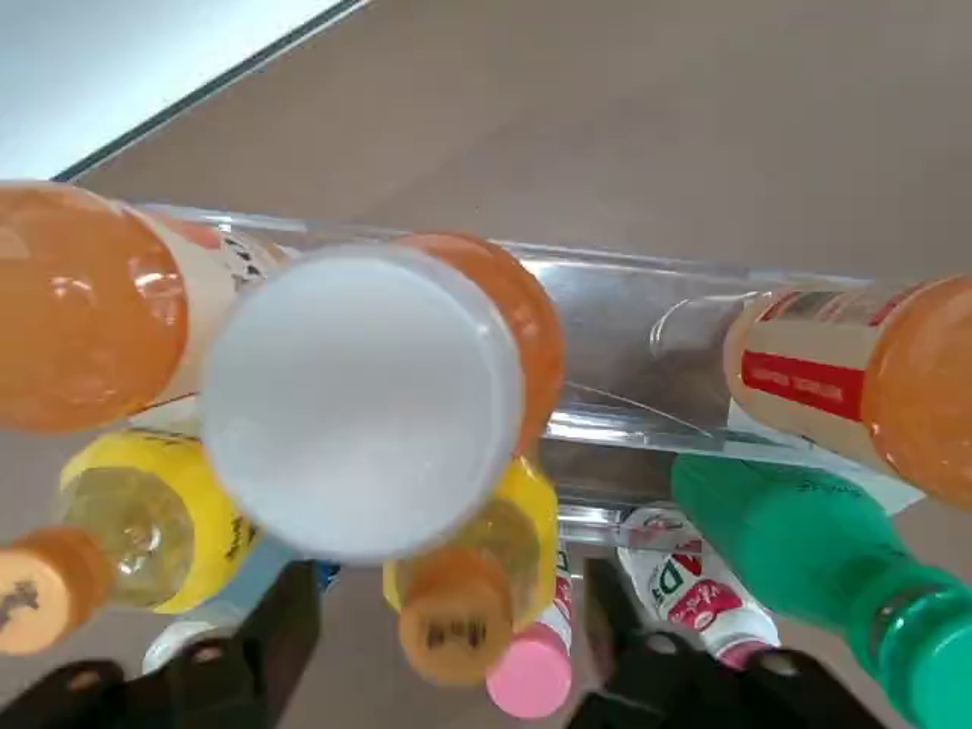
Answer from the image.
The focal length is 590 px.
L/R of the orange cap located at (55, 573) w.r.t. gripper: Left
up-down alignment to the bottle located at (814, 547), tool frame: Down 2.3 centimetres
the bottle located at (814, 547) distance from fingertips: 15.2 centimetres
